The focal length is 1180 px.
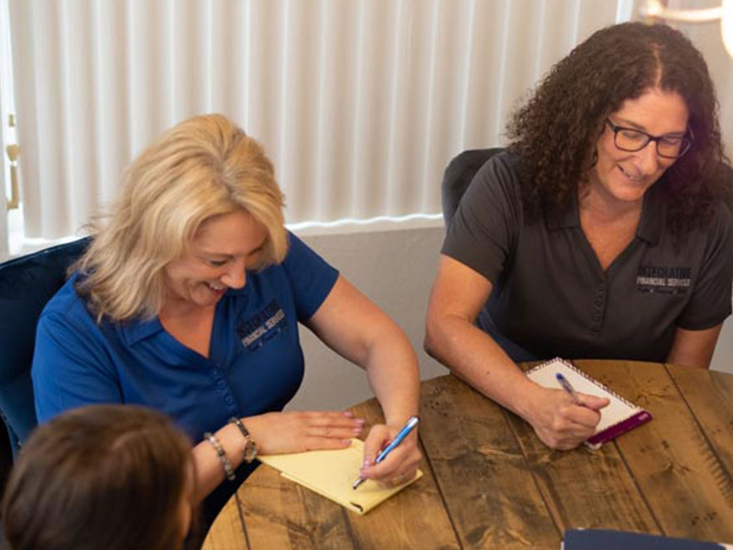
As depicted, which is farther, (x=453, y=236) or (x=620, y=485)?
(x=453, y=236)

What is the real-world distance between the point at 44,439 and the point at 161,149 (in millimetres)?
833

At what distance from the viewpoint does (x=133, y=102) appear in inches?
115

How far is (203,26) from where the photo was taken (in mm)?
2912

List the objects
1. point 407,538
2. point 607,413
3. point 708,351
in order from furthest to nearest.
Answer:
point 708,351
point 607,413
point 407,538

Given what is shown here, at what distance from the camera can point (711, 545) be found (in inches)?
69.3

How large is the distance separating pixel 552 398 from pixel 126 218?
816 mm

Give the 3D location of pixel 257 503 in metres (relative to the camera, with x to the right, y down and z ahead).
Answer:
(-0.17, 0.36, 1.87)

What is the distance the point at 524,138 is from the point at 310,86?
2.41 ft

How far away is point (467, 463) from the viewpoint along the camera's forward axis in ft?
6.63

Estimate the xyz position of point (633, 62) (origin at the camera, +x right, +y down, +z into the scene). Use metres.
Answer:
(0.54, -0.43, 2.38)

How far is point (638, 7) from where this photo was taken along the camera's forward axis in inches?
129

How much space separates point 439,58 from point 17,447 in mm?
1550

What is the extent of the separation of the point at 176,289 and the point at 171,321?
74 millimetres

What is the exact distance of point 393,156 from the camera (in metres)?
3.24

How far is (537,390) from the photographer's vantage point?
7.10ft

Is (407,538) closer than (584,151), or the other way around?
(407,538)

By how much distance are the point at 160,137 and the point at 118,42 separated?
89cm

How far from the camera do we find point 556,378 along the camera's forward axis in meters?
2.29

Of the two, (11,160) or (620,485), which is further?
(11,160)

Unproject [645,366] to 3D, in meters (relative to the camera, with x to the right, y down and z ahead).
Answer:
(0.57, 0.19, 2.40)

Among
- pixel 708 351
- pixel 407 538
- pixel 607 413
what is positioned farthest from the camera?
pixel 708 351

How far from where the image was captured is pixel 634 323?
257 centimetres
